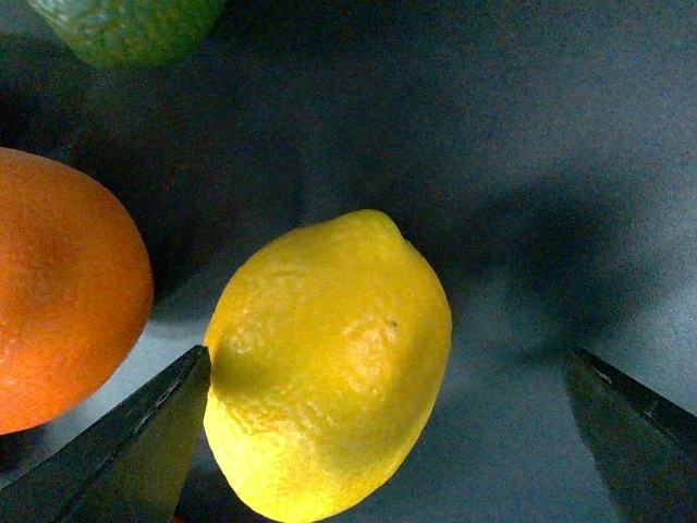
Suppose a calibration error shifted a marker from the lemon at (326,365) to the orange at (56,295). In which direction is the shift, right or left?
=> Left
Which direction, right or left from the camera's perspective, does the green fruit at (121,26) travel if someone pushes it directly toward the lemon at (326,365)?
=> Right
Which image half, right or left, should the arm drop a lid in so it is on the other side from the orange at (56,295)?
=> Right
